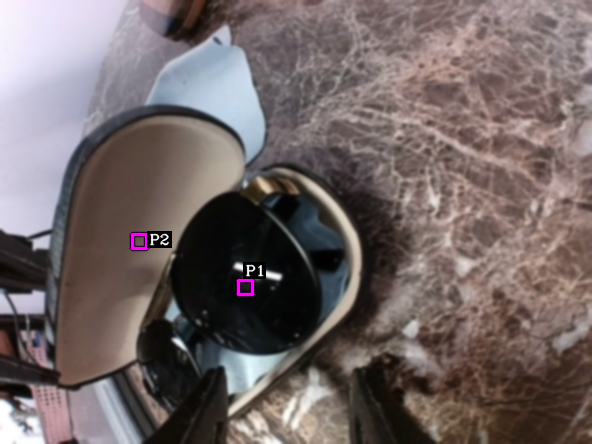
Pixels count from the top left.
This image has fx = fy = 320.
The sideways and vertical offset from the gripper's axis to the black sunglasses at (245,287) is 13 mm to the left and 27 mm up.
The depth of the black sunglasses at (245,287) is 97 mm.
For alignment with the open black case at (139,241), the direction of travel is left.
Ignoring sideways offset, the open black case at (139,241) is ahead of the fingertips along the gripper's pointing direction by 25 mm.
